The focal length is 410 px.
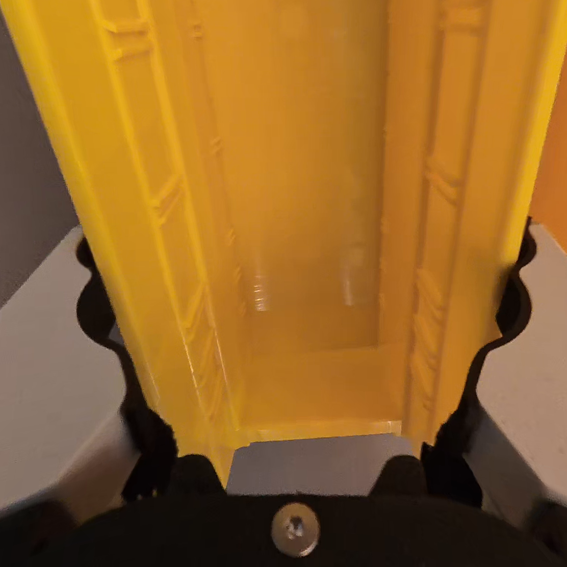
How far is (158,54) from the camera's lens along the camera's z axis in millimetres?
119

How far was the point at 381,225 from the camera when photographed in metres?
0.200

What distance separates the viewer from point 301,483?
0.337m

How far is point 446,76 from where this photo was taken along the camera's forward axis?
113mm

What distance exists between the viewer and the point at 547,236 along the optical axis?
10.6cm

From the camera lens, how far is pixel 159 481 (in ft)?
0.330

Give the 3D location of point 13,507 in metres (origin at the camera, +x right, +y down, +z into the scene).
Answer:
(-0.037, 0.030, 0.062)

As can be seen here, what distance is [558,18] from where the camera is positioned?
0.234ft

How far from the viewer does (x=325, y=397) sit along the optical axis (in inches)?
8.83

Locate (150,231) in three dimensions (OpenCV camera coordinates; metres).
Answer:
(-0.037, -0.016, 0.121)

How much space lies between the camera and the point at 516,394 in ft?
0.230
